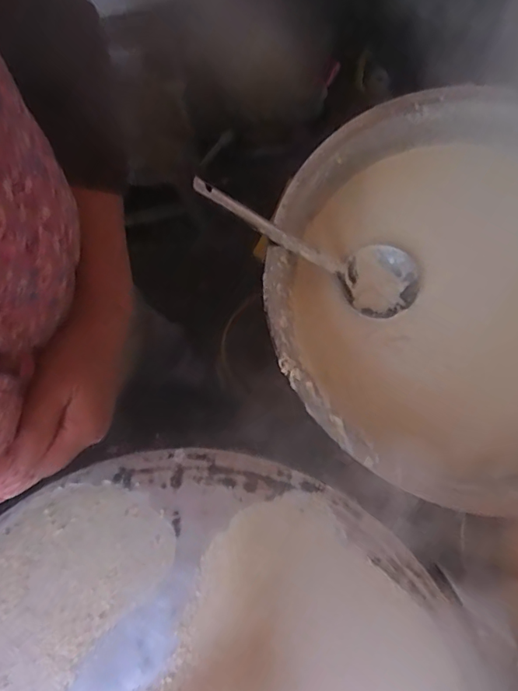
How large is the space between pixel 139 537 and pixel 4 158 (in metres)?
0.41

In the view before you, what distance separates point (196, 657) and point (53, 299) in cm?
39.3

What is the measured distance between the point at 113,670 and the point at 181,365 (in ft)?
2.57

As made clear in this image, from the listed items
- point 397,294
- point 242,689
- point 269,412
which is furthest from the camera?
point 269,412

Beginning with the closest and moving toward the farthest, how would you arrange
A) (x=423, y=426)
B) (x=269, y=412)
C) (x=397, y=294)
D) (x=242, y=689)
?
(x=242, y=689) < (x=423, y=426) < (x=397, y=294) < (x=269, y=412)

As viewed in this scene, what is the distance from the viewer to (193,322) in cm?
122.3

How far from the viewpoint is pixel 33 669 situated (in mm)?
495

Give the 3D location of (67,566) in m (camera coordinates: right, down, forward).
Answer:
(-0.201, 0.232, 0.514)

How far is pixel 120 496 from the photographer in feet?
1.75

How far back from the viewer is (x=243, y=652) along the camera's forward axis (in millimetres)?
489

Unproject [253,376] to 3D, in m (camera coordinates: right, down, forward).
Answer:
(-0.014, 0.075, 1.195)

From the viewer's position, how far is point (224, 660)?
48.6cm

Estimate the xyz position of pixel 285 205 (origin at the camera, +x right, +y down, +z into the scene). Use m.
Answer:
(0.034, -0.179, 0.630)

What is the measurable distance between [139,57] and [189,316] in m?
0.56

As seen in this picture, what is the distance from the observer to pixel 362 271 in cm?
71.0

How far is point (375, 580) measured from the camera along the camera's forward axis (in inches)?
19.87

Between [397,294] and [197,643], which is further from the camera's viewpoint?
[397,294]

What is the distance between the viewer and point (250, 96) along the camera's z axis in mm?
992

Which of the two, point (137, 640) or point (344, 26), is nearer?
point (137, 640)

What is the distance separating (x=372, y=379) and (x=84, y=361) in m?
0.43

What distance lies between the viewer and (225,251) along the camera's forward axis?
1.18m

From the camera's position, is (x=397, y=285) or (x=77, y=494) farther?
(x=397, y=285)

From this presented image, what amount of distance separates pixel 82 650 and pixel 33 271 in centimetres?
41.8
